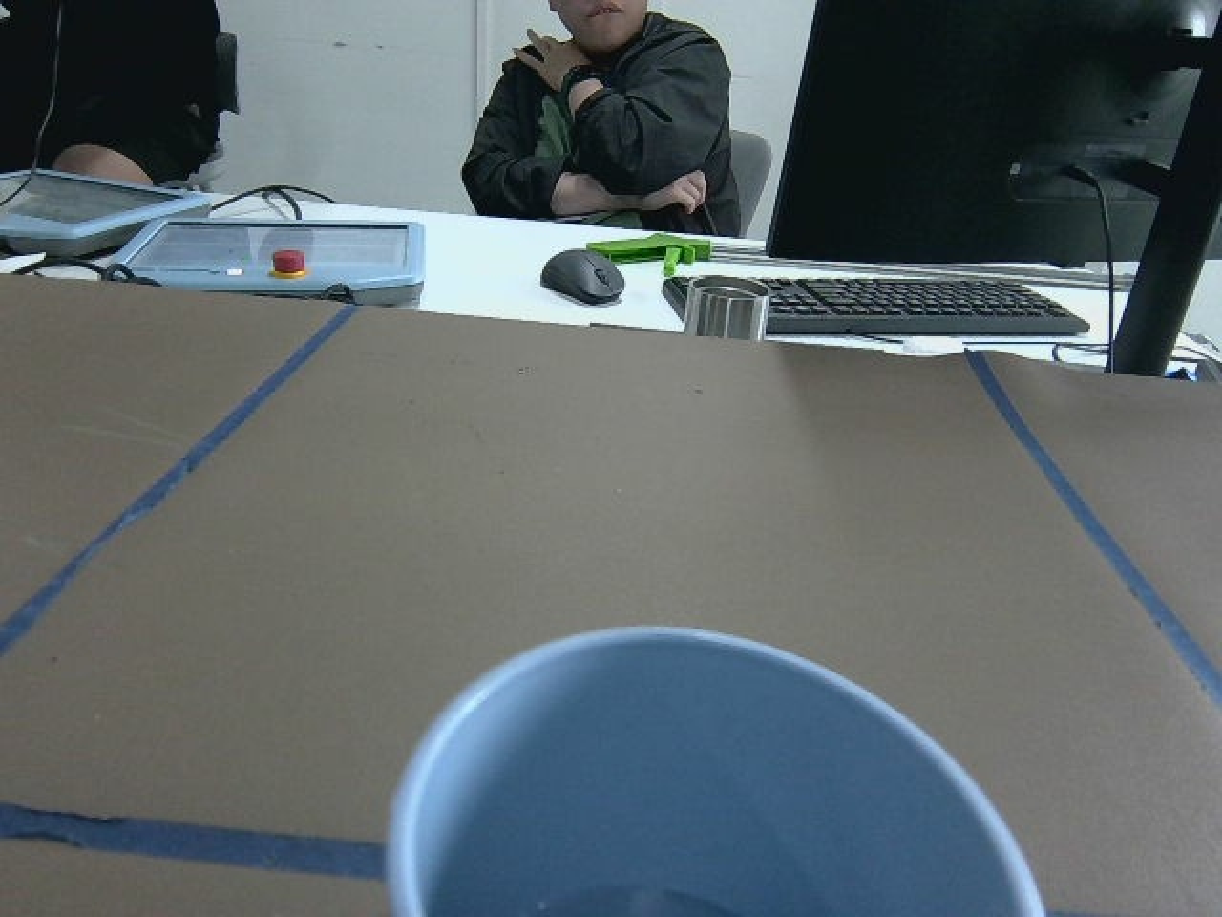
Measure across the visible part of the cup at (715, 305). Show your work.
Real size ≈ 5.5 cm
Endpoints: (687, 303), (767, 310)
Size in the image = √((767 - 687)² + (310 - 303)²) = 80 px
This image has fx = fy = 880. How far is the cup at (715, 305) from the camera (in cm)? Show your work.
Distance from the camera = focal length · real size / size in the image = 880 · 5.5 / 80 = 60.5 cm
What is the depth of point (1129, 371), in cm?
65.5
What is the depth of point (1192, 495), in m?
0.427
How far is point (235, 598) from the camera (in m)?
0.306
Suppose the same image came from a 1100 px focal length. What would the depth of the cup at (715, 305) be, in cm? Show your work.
Distance from the camera = focal length · real size / size in the image = 1100 · 5.5 / 80 = 75.6 cm
